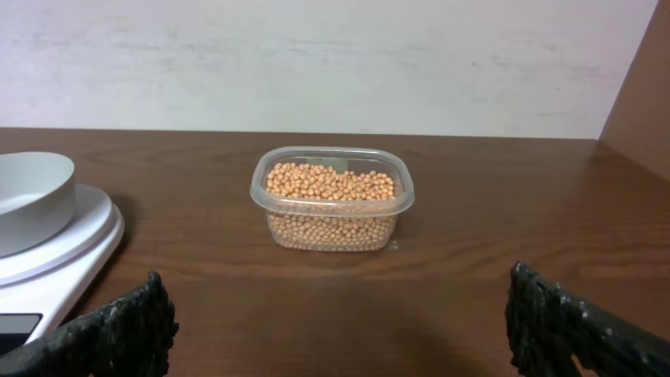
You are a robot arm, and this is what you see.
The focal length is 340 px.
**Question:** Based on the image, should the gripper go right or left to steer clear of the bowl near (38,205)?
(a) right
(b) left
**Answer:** a

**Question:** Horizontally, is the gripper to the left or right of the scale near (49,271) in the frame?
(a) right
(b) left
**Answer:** a

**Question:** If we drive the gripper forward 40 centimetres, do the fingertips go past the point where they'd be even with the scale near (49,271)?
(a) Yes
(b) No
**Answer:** a

